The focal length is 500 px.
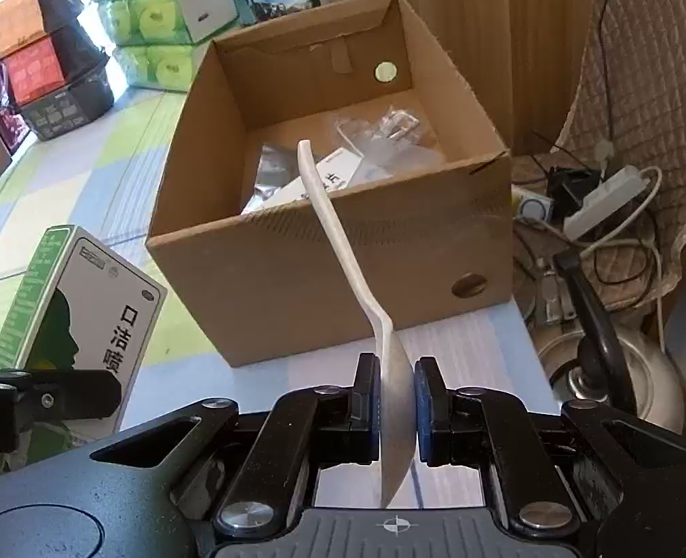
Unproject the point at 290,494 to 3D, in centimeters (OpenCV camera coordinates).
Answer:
(-0.7, 2.8, 6.3)

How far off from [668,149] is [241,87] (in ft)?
2.005

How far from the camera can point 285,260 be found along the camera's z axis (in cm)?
29.5

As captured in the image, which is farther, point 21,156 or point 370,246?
point 21,156

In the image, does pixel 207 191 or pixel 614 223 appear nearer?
pixel 207 191

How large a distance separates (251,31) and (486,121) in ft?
1.096

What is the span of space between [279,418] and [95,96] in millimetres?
826

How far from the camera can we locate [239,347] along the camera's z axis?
353 mm

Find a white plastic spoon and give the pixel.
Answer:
(360, 280)

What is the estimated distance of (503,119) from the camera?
3.264 ft

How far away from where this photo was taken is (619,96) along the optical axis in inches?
28.79

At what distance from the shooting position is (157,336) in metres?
0.415

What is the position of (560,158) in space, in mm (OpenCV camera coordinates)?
(424, -234, 912)

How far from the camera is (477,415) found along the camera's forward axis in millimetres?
94

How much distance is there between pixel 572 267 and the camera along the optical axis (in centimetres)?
38.7

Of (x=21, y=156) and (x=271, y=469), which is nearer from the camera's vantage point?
(x=271, y=469)

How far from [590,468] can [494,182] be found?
221 mm

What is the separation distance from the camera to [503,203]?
279 mm
